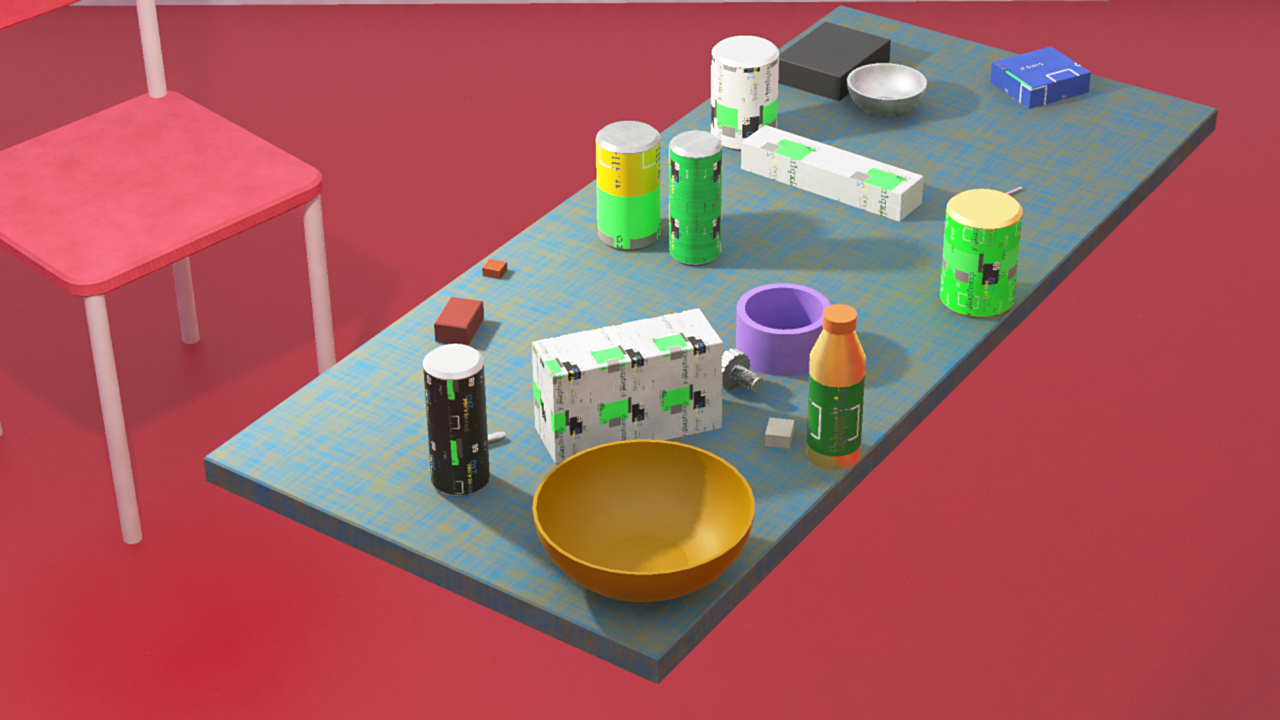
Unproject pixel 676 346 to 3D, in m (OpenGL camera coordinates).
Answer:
(0.033, 0.012, -2.137)

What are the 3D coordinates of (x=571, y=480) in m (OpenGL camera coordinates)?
(-0.060, -0.105, -2.052)

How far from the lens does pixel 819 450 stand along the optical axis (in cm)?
213.5

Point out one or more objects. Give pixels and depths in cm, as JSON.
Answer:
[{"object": "box", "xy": [628, 383], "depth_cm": 213.1}]

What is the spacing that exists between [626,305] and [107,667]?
1240mm

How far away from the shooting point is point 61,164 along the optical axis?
11.498ft

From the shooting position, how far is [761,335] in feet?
7.382

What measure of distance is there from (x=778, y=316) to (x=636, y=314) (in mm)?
144

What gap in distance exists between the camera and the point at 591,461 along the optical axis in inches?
81.15

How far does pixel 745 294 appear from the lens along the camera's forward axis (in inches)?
90.58

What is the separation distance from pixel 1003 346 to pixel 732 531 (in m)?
1.970

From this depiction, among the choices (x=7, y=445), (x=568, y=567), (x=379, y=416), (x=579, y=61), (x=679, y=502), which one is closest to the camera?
(x=568, y=567)

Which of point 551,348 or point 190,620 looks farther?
point 190,620

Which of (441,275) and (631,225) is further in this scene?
(441,275)

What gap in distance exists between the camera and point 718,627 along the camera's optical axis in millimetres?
3322

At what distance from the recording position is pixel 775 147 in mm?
2576

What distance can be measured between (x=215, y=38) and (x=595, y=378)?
2.984 meters

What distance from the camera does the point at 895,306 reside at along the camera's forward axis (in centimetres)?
237.0
